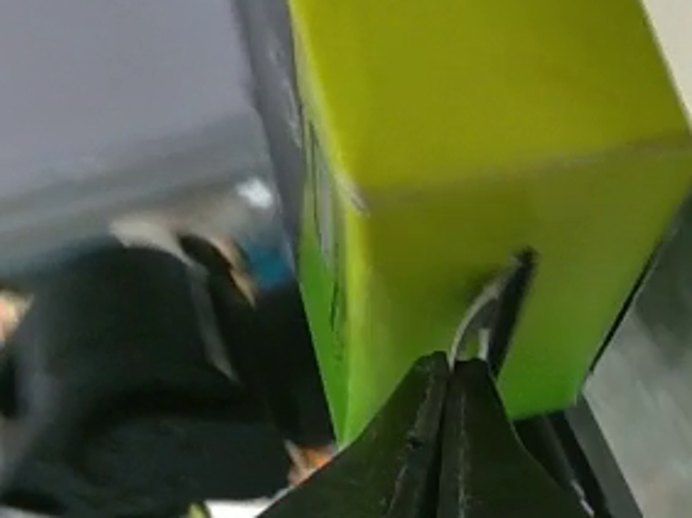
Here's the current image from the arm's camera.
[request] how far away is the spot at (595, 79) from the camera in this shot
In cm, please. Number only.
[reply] 12.6
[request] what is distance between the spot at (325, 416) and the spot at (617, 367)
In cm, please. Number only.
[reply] 11.3
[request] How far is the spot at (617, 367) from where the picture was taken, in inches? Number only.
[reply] 9.3
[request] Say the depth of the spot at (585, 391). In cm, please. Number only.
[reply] 26.2
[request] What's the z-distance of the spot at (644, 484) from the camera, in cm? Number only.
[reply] 24.1
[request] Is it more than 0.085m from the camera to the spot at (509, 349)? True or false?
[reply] true
